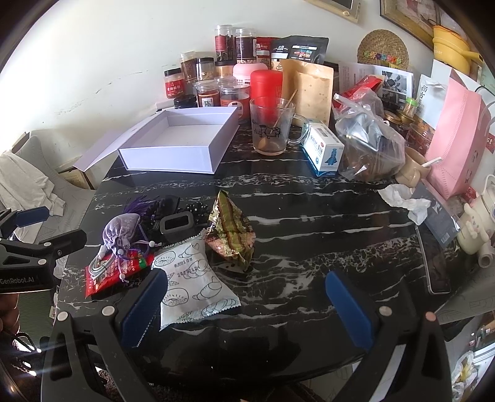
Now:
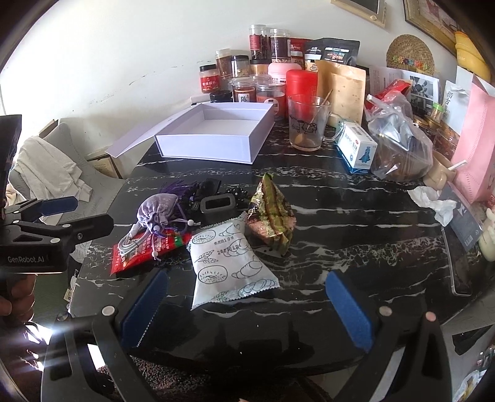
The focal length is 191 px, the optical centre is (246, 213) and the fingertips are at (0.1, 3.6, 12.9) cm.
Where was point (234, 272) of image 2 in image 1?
[194, 294]
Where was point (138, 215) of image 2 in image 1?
[103, 238]
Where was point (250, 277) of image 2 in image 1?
[210, 298]
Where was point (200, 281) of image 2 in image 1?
[164, 304]
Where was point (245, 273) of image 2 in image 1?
[205, 295]
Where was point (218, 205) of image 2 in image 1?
[177, 225]
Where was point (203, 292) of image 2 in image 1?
[168, 314]
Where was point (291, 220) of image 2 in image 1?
[250, 235]
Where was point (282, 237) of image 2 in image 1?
[239, 256]
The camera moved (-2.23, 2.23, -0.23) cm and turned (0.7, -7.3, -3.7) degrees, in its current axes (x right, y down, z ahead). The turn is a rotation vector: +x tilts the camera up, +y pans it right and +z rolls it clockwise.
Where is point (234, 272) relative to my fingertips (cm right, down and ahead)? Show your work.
In image 1: (194, 294)
Lens distortion: too large to triangulate
Estimated depth ≈ 17.7 cm
Right of the camera ≈ -1.2 cm
Down from the camera ≈ 5.7 cm
Offset = (right, down, depth) - fingertips = (-1.2, 5.7, 17.7) - (0.1, 3.6, 12.9) = (-1.3, 2.1, 4.8) cm
Between the fingers? no
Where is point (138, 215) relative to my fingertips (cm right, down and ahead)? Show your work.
In image 1: (103, 238)
Lens distortion: too large to triangulate
Estimated depth ≈ 22.5 cm
Right of the camera ≈ -14.4 cm
Down from the camera ≈ 0.3 cm
Offset = (right, down, depth) - fingertips = (-14.4, 0.3, 22.5) - (0.1, 3.6, 12.9) = (-14.5, -3.3, 9.6) cm
Between the fingers? no
